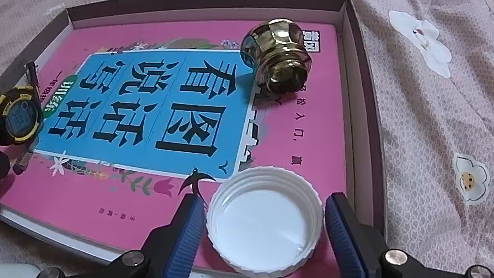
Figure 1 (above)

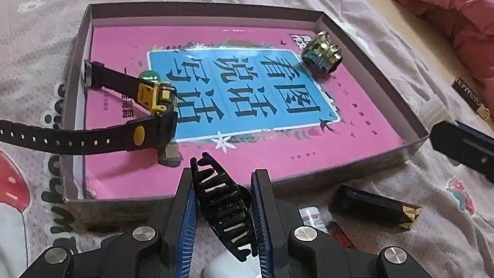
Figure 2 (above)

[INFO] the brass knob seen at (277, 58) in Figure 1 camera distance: 172 millimetres
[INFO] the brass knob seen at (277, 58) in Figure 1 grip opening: 37 millimetres
